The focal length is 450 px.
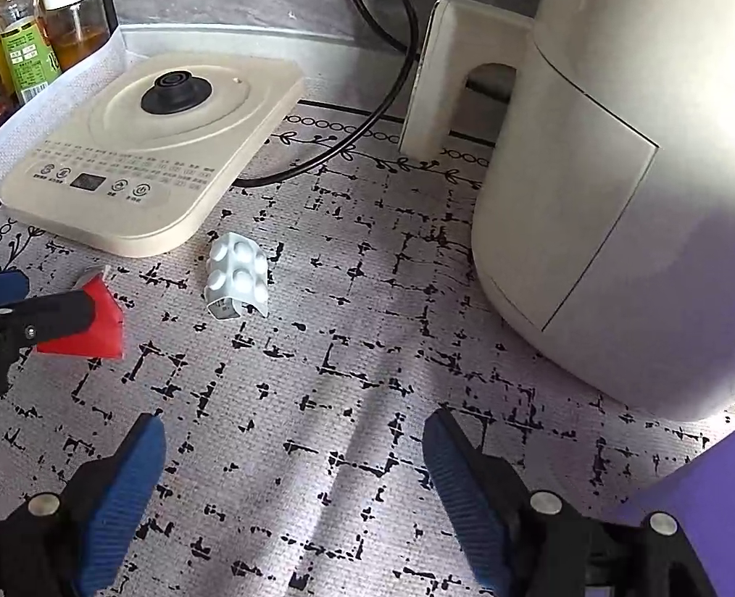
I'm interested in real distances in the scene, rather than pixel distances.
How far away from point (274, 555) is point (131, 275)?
172 mm

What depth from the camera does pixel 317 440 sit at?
0.623 ft

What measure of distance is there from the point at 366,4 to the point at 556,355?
0.287 metres

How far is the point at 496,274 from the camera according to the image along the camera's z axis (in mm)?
219

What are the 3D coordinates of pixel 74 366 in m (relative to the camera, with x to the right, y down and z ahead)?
(-0.151, 0.036, 0.194)

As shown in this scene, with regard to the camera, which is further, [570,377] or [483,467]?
[570,377]

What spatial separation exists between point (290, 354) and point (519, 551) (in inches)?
6.34

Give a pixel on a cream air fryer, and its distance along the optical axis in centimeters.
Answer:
[619, 129], 12.8 centimeters

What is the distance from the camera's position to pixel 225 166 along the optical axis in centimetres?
24.9

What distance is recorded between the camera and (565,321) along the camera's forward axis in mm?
194

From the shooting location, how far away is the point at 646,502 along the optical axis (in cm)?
18.6

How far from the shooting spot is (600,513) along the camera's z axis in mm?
182

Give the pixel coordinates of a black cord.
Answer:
(367, 18)

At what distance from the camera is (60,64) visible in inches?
11.54

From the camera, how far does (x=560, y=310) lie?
0.192 metres

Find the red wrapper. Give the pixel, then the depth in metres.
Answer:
[97, 328], 0.180 metres

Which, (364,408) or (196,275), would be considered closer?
(364,408)

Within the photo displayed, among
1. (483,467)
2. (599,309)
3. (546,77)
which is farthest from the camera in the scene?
(599,309)

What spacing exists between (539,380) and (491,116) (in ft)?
0.714

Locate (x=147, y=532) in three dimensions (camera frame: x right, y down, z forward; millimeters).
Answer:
(-90, 102, 155)
